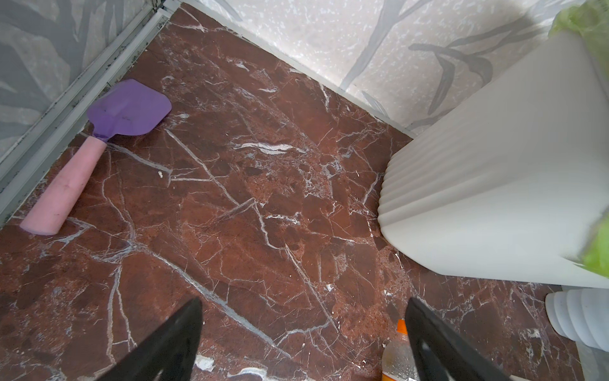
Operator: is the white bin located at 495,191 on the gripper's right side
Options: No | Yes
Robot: Yes
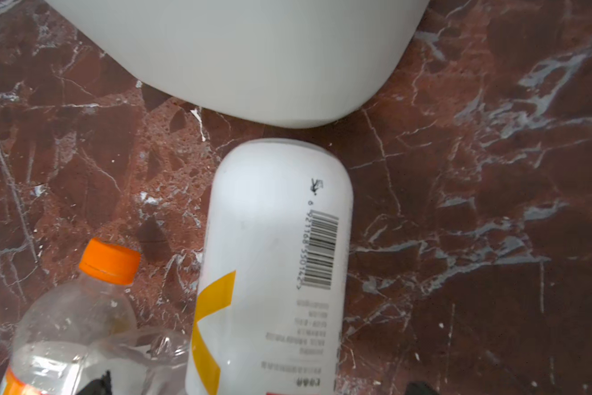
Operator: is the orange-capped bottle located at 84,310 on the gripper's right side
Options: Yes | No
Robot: No
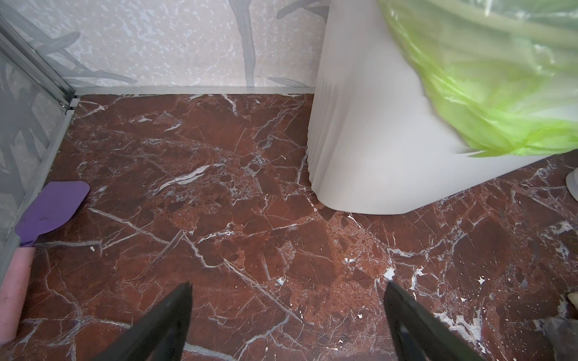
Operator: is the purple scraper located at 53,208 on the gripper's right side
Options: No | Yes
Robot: No
